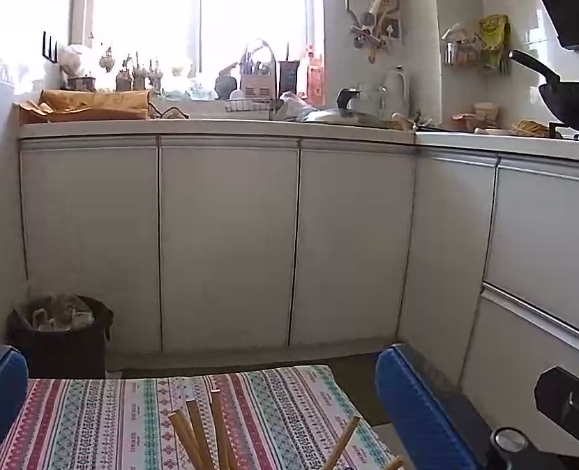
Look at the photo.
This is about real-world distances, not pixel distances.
(1) Please compute the straight-line distance between point (450,427) and point (140,255). Reply in plain English.
Solution: Measured in 3D, the distance from point (450,427) to point (140,255) is 45.7 inches.
(2) From where this photo was taken, how far away is point (172,130)? Reply in plain English.
Solution: Measured from the camera, point (172,130) is 43.2 inches away.
(3) need distance point (125,275) to point (455,336)
Reply in plain English.
Solution: The real-world distance between point (125,275) and point (455,336) is approximately 37.8 inches.
